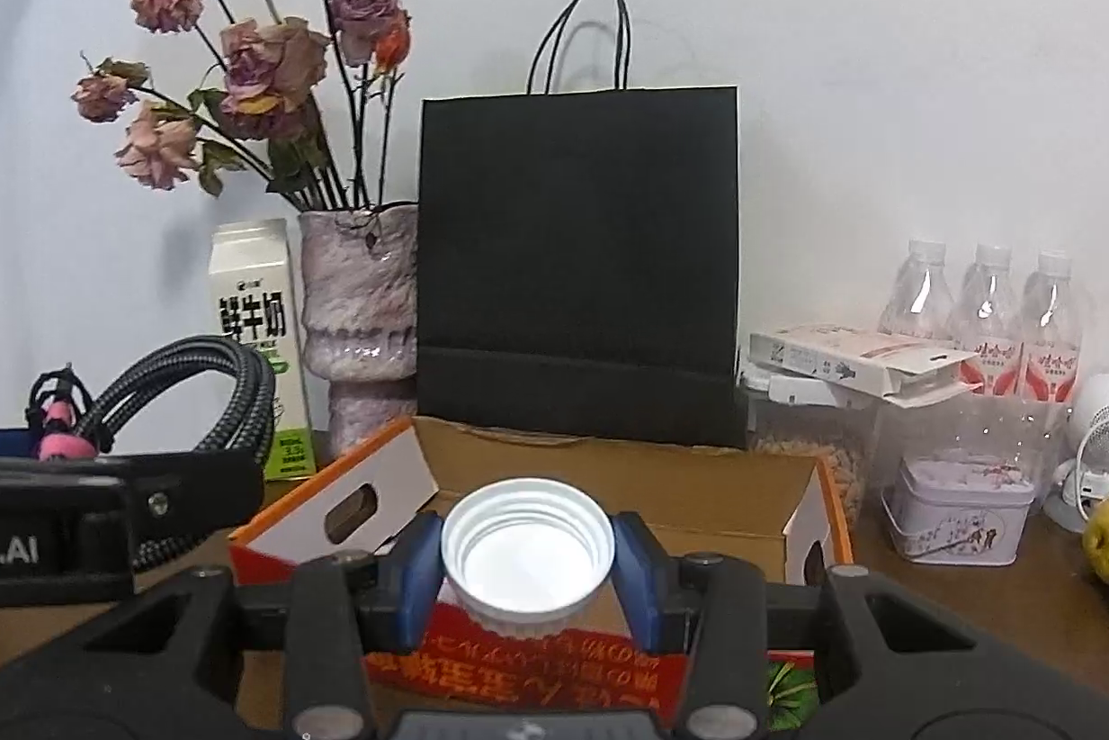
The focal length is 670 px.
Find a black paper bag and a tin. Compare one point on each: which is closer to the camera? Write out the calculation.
Black paper bag: pixel (575, 271), depth: about 48.4 cm
Tin: pixel (964, 511), depth: about 39.7 cm
Depths: 39.7 < 48.4
Answer: tin
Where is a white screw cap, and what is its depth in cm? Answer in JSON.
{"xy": [526, 545], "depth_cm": 13.2}
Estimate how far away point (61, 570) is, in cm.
7.5
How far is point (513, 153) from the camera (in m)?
0.482
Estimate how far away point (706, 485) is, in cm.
47.3
